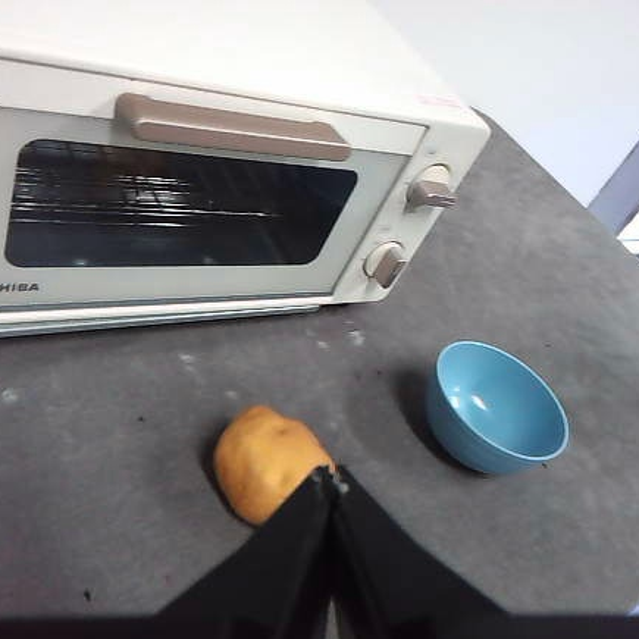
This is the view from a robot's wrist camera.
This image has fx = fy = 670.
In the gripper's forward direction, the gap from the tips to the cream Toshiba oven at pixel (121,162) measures 27.9 cm.
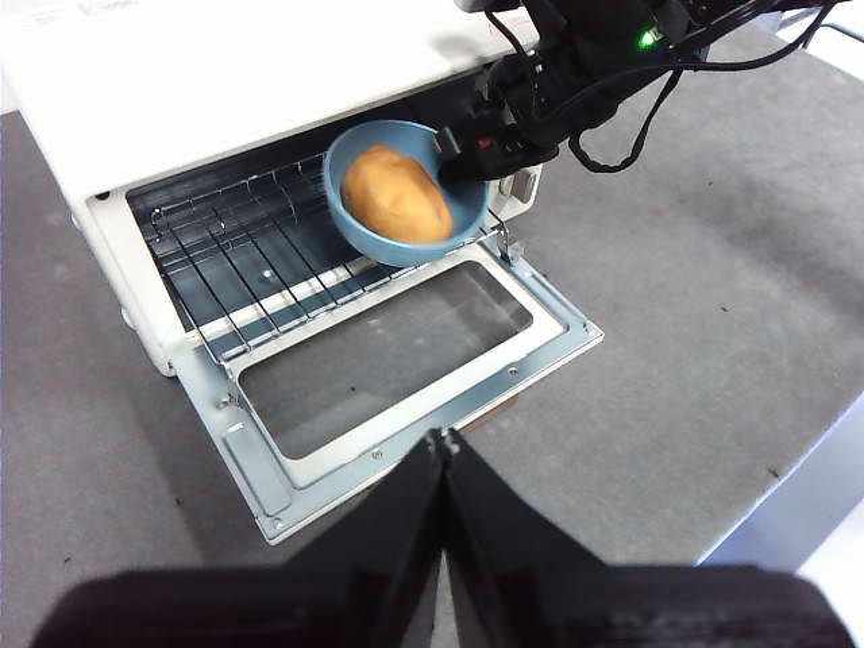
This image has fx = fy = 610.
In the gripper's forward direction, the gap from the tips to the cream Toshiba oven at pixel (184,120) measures 27.0 cm.
